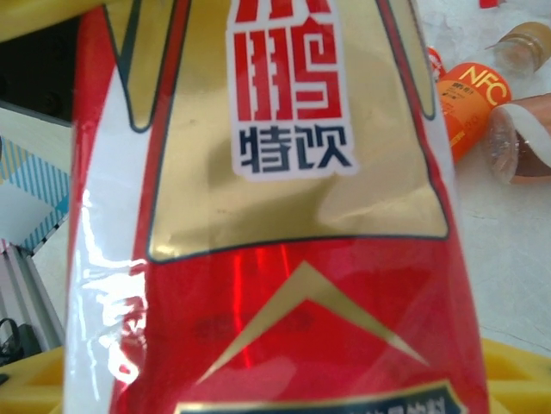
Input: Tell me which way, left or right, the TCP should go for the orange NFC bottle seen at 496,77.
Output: right
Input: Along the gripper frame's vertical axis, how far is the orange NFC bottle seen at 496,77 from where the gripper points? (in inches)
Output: 1.9 in up
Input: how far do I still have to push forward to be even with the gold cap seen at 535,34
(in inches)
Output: 9.6 in
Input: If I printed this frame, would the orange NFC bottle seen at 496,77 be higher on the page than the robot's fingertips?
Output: yes
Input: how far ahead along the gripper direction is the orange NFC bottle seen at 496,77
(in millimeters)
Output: 205 mm
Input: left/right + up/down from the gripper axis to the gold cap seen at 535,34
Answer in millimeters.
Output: 214 mm right, 79 mm up
